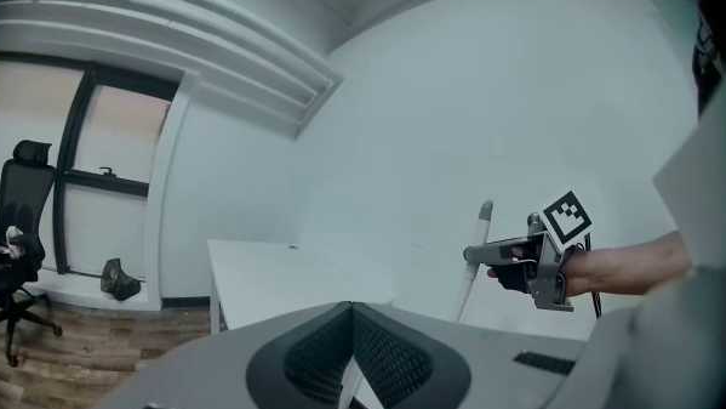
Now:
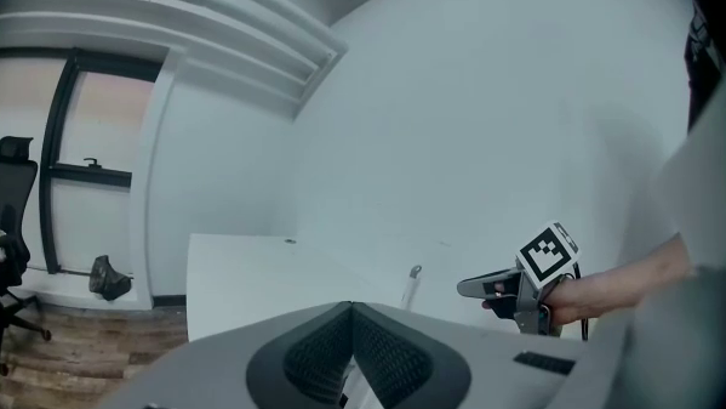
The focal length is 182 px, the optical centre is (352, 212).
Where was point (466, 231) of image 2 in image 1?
[434, 235]
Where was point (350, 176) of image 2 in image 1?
[346, 192]
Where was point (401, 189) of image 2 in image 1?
[386, 204]
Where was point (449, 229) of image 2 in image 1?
[422, 234]
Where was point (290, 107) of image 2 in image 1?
[293, 128]
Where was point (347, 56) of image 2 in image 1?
[344, 84]
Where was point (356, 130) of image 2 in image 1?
[351, 154]
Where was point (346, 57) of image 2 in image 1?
[342, 85]
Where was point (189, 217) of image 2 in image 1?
[201, 226]
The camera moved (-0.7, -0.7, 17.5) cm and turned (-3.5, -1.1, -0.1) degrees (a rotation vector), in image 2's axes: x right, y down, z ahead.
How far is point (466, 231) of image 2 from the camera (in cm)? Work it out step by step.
Same point in image 1: (434, 235)
Lens distortion: too large to triangulate
Estimated depth: about 48.7 cm
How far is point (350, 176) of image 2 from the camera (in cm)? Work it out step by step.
Same point in image 1: (346, 192)
Lens distortion: small
Corrected for the turn = (346, 192) rotated by (3.5, 1.1, 0.1) degrees = (350, 181)
Parallax in y = 181 - 176 = 5 px, too small to triangulate
Estimated depth: about 85.4 cm
